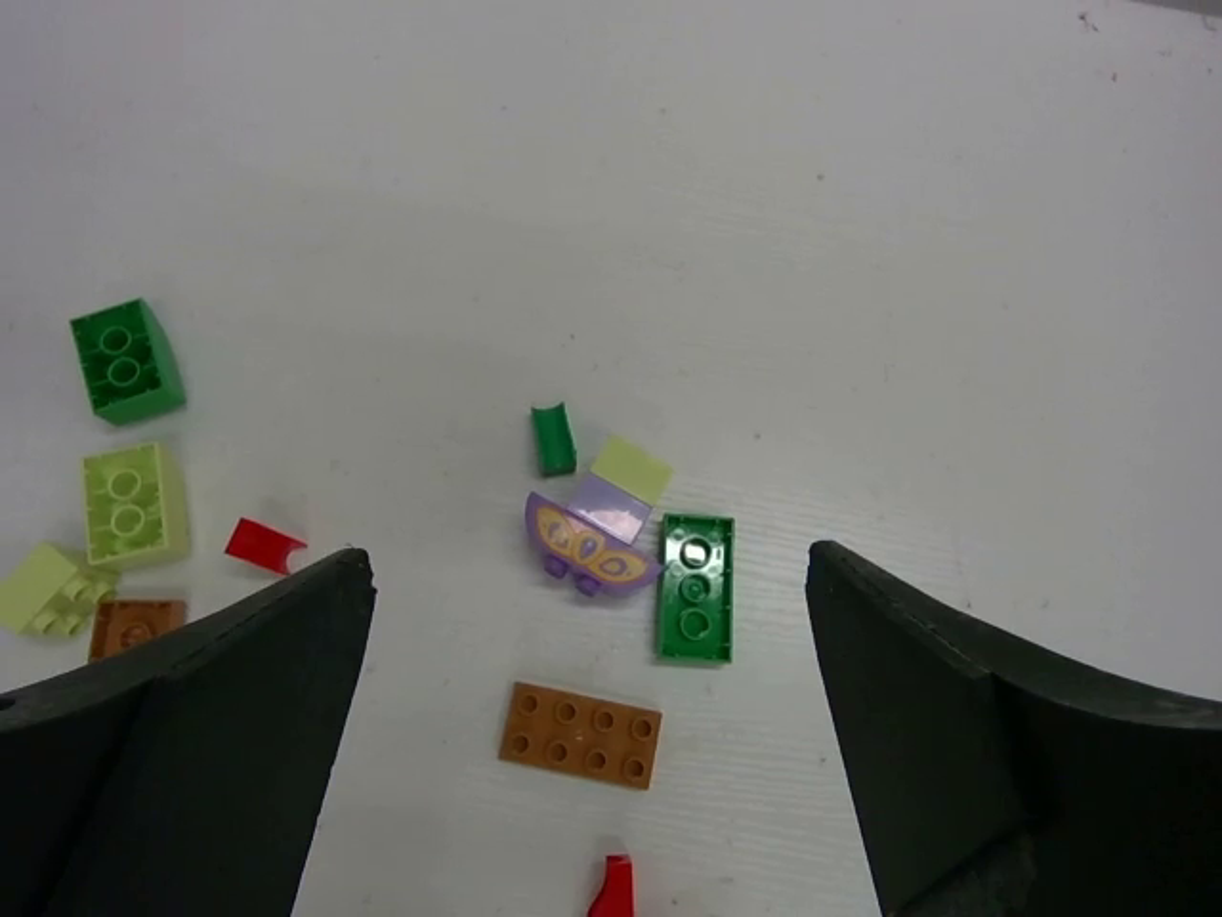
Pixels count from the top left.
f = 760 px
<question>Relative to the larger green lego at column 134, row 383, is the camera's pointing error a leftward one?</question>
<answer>No.</answer>
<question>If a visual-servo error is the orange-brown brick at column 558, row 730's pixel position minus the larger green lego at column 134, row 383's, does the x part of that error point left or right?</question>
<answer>Right.</answer>
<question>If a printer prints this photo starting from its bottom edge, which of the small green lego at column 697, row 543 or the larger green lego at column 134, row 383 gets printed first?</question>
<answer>The small green lego.</answer>
